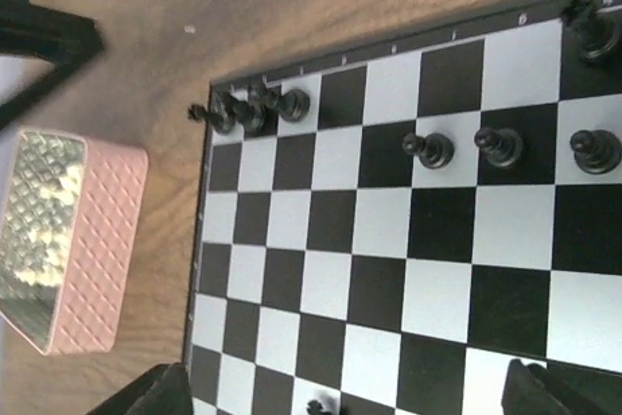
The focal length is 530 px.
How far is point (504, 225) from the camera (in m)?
0.20
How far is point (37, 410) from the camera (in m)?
0.52
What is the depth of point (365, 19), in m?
0.29
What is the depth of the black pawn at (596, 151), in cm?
18.5
